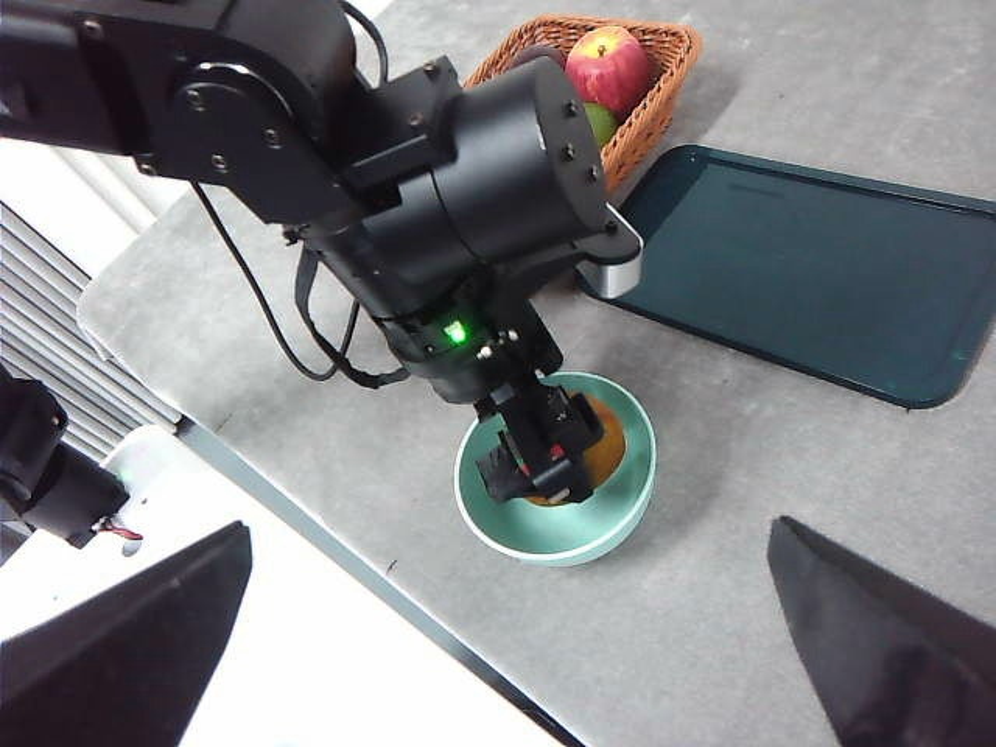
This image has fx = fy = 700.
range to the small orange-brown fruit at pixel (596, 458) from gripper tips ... 0.262 m.
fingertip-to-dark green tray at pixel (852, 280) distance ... 0.415 m.
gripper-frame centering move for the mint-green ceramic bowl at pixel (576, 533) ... Right 0.038 m / down 0.165 m.
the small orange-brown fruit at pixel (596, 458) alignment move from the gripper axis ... Right 0.046 m / down 0.110 m.
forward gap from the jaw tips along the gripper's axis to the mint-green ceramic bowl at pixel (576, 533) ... 0.245 m.
